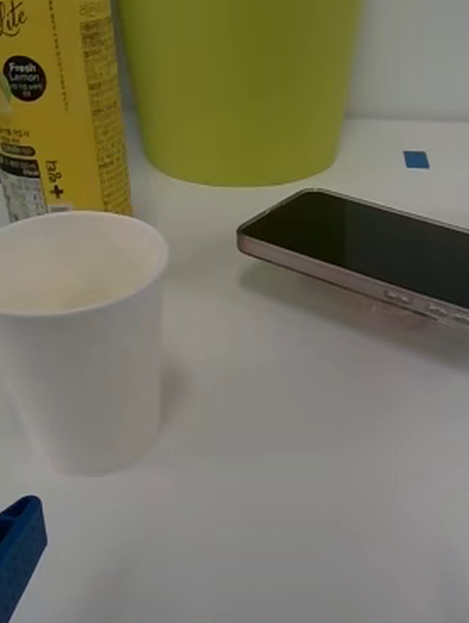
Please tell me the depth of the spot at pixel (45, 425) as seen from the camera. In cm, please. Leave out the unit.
24.3
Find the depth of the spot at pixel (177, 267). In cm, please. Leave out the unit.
39.5
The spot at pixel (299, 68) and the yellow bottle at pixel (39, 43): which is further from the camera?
spot at pixel (299, 68)
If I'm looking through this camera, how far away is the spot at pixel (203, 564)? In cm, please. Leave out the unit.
22.7
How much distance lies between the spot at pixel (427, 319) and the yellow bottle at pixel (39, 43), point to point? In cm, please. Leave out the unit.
22.5
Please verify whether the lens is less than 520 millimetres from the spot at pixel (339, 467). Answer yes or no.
yes
